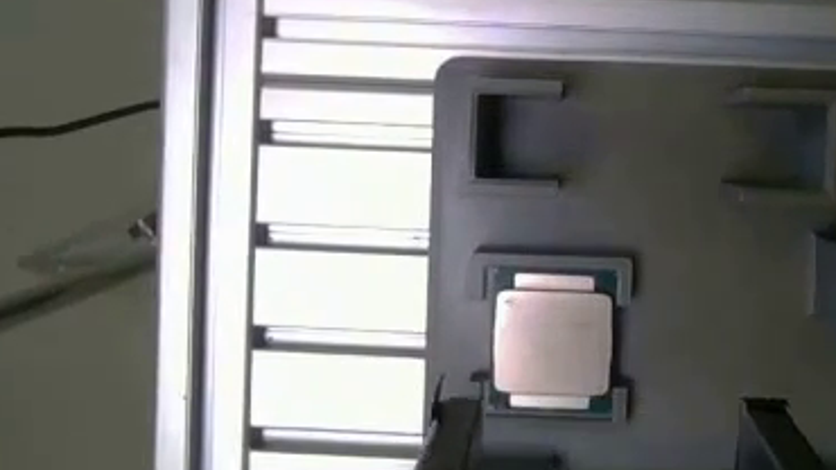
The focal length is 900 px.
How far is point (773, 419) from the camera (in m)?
0.150
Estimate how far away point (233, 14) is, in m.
0.337
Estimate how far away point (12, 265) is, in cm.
117.3
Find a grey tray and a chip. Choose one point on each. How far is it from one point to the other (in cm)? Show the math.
Grey tray: at (685, 283), depth ≈ 33.3 cm
Chip: at (554, 342), depth ≈ 31.9 cm
Offset in the image plane ≈ 5.3 cm
Depth offset = 33.3 - 31.9 = 1.4 cm
Total distance = sqrt(offset in the image plane^2 + depth offset^2) = sqrt(5.3^2 + 1.4^2) = 5.5 cm
